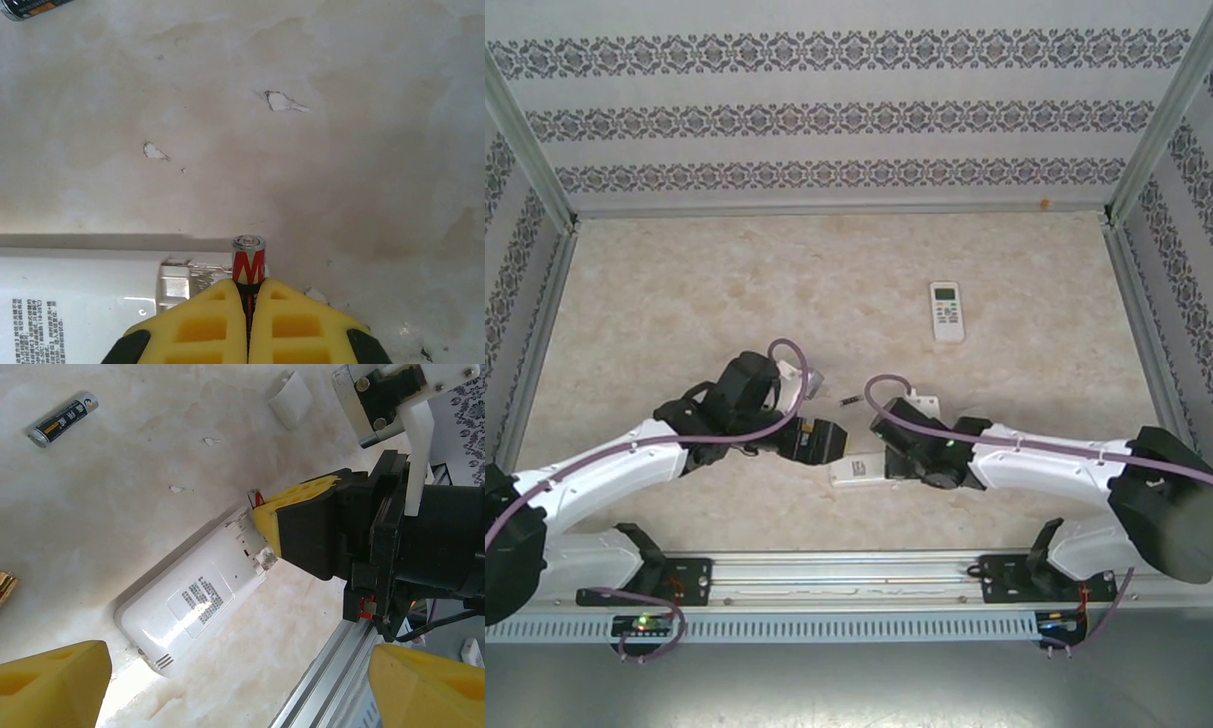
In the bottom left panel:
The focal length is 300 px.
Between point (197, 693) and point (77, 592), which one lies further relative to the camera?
point (197, 693)

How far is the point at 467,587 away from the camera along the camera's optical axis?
5.80 inches

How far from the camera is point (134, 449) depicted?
0.630 ft

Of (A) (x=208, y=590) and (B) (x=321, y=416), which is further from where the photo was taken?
(B) (x=321, y=416)

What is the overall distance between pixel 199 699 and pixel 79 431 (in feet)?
0.610

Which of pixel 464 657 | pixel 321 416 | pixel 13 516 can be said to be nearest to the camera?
pixel 13 516

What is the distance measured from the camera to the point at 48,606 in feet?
0.505

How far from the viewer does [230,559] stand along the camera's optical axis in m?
0.211

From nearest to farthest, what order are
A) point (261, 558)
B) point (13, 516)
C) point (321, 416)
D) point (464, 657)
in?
point (13, 516), point (261, 558), point (321, 416), point (464, 657)

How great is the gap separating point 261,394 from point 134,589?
8.15 inches

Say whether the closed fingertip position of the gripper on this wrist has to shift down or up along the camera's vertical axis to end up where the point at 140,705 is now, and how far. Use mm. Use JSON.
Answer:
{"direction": "down", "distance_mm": 60}

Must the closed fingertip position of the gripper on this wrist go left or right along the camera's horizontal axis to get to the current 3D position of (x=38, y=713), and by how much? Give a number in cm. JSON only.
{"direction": "left", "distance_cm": 4.3}

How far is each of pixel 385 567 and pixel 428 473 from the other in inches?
18.87

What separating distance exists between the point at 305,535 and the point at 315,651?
0.489 ft

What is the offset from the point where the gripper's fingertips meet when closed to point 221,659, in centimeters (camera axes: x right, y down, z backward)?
(-1.2, 4.6, -12.2)

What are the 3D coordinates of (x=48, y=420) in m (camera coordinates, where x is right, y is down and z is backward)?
(-0.101, -0.069, -0.157)

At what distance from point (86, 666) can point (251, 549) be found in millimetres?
155

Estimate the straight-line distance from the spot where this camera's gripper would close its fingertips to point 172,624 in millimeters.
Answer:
95

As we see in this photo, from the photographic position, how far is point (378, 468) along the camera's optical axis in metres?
0.178

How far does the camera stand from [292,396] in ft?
0.934

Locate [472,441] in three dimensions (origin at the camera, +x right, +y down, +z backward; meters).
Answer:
(0.425, -0.193, -0.533)

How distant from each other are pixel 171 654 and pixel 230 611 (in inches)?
1.89

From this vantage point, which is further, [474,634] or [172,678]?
[474,634]

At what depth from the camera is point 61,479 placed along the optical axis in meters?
0.164

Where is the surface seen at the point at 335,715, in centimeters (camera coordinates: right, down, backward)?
(9.7, 16.3, -28.9)

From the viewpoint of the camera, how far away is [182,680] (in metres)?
0.195

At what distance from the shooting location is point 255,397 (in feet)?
0.877
